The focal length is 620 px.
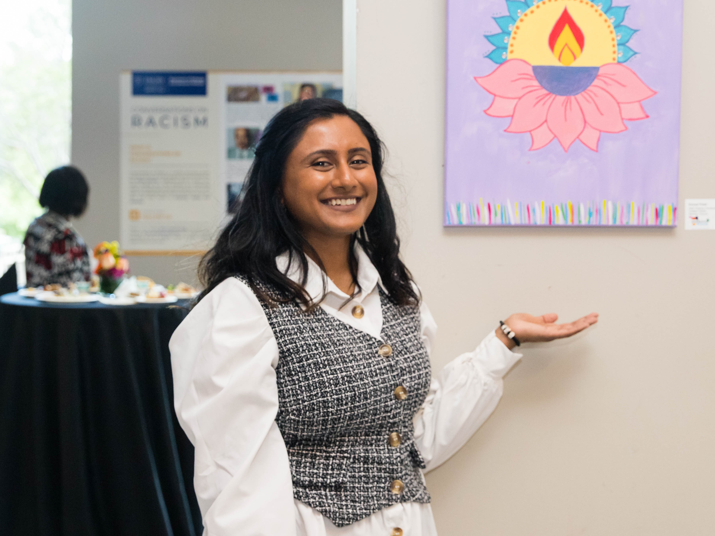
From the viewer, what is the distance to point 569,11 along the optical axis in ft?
4.67

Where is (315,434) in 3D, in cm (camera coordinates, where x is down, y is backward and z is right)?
(29, -106, -7)

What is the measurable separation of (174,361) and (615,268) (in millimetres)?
1048

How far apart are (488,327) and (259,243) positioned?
657 mm

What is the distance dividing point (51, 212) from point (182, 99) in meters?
1.23

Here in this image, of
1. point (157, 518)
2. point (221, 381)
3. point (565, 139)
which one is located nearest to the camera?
point (221, 381)

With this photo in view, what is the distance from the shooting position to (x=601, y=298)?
1507 mm

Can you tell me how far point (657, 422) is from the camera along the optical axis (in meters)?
1.52

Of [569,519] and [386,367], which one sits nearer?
[386,367]

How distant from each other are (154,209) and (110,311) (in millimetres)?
1843

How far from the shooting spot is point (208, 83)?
159 inches

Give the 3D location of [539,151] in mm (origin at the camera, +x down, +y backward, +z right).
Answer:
(-272, -1448, 423)

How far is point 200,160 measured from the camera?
4.07 meters

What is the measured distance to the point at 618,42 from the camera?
144 cm

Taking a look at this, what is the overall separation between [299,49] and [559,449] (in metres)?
3.26

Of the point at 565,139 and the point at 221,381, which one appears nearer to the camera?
the point at 221,381

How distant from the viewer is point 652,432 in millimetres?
1524

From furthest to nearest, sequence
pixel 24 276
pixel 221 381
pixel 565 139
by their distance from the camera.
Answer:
pixel 24 276, pixel 565 139, pixel 221 381

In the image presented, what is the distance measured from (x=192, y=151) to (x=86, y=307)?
6.31ft

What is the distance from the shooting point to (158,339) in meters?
2.43

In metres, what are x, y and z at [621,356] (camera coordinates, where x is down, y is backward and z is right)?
(0.22, -1.52, 0.64)

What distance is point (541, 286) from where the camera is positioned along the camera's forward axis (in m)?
1.50
